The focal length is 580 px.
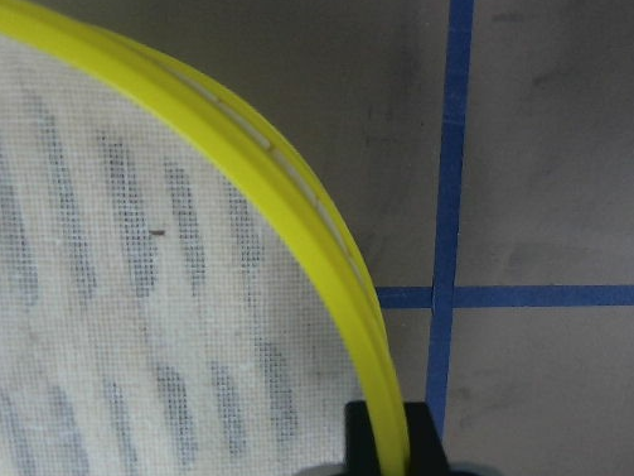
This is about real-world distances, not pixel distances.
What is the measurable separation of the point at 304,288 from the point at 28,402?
83mm

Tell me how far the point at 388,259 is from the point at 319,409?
0.336 ft

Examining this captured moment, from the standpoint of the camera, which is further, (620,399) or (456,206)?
(620,399)

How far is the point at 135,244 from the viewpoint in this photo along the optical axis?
0.16m

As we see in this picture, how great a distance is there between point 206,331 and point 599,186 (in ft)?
0.61

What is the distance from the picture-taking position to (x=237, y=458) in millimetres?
167

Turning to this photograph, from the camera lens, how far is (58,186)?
0.15m

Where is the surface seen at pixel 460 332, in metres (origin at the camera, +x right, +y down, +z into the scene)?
(0.065, 0.043, 0.263)

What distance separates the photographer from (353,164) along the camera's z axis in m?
0.24

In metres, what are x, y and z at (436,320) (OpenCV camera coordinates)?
(0.054, 0.037, 0.261)

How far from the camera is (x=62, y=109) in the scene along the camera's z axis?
15.2 cm

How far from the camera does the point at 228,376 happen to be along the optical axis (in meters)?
0.16

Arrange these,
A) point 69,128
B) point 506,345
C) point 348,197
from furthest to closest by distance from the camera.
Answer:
1. point 506,345
2. point 348,197
3. point 69,128

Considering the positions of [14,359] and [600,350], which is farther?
[600,350]

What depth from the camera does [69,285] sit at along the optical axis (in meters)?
0.16

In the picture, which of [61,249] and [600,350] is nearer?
[61,249]

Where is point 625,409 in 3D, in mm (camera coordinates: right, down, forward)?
(151, 84, 280)

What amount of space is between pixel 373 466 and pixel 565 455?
0.20 meters

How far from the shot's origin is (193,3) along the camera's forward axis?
22.3 cm

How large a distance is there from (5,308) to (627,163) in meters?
0.24

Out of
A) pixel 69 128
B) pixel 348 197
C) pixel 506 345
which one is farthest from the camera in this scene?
pixel 506 345

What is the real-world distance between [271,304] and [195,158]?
0.04 meters

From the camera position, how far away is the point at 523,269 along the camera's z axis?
0.26 m
